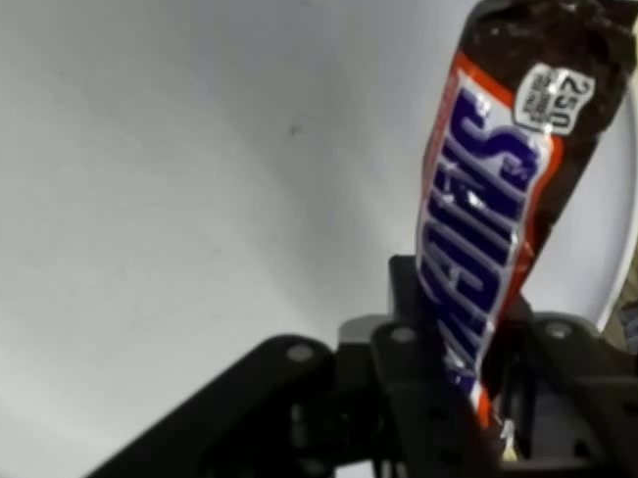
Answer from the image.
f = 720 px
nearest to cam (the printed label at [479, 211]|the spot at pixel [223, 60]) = printed label at [479, 211]
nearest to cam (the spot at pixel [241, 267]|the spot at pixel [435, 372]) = spot at pixel [435, 372]
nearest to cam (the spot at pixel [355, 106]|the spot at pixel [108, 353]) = spot at pixel [355, 106]
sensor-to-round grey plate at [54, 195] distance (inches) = 8.6
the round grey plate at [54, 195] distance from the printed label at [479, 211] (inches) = 5.7
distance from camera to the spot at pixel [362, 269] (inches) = 9.3
